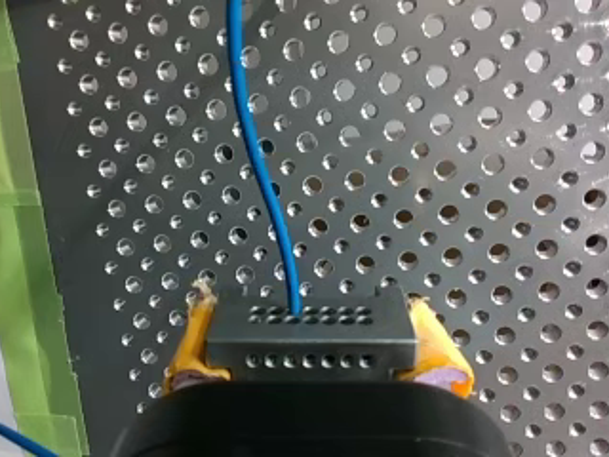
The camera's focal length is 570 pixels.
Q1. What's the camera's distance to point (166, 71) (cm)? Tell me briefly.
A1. It's about 26.8 cm away.

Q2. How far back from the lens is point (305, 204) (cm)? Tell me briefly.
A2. 26.9 cm or so.

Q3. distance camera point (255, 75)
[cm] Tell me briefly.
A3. Close to 26.0 cm.

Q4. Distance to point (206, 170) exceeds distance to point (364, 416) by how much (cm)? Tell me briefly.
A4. Just about 19.4 cm.

